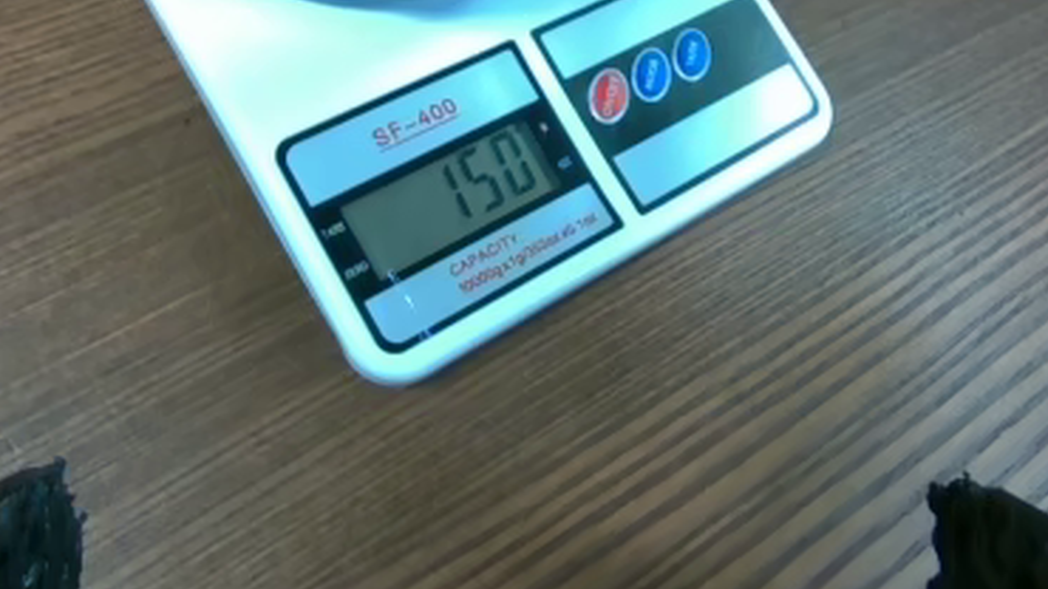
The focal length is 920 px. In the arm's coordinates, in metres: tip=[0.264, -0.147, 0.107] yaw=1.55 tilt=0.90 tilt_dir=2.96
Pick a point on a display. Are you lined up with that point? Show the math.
Display: pixel (477, 185)
Where the gripper would land, going straight down: (413, 576)
Offset right in the image ~ 0.009 m
Offset up in the image ~ 0.087 m
Image right, in the arm's axes = (cos(yaw), sin(yaw)) = (cos(1.55), sin(1.55)) = (0.021, 1.000)
Image up, in the arm's axes = (-sin(yaw), cos(yaw)) = (-1.000, 0.021)
Move = offset right * image right + offset up * image up = 0.009 * (0.021, 1.000) + 0.087 * (-1.000, 0.021) = (-0.087, 0.011) m
New position = tip + move = (0.264, -0.147) + (-0.087, 0.011) = (0.177, -0.136) m
Length of the move = sqrt((-0.087)**2 + 0.011**2) = 0.088 m
Lined up (within 0.02 m)? 0.088 >= 0.02, so no
